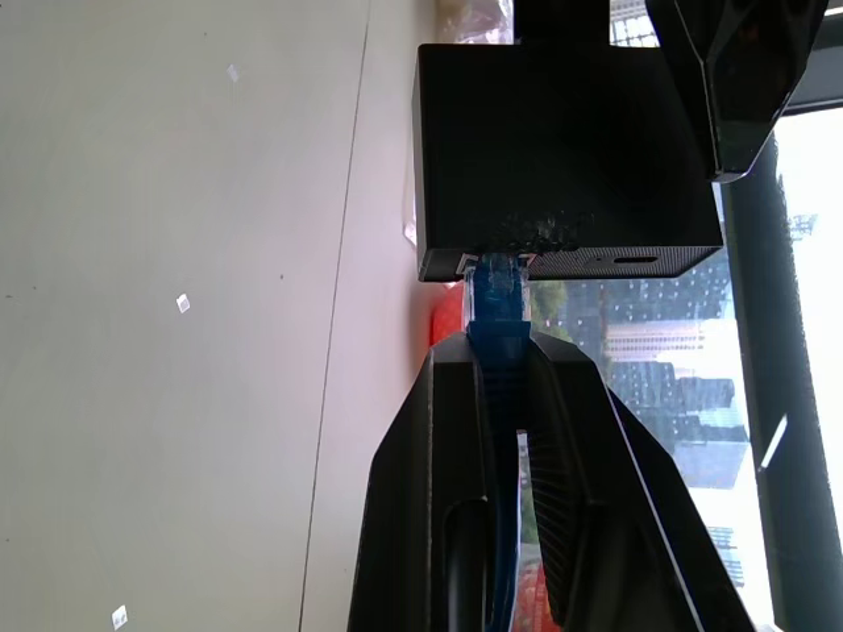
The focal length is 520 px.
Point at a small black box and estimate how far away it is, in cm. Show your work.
Location: (557, 154)
Edges: (415, 163), (701, 158)
Apparent span = sqrt((701 - 415)^2 + (163 - 158)^2) = 286 px
Real span ≈ 5.5 cm
Distance from the camera = focal length * real span / apparent span = 520 * 5.5 / 286 = 10.0 cm
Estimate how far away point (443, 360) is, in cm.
8.7
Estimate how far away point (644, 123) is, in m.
0.10
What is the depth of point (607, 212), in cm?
9.5
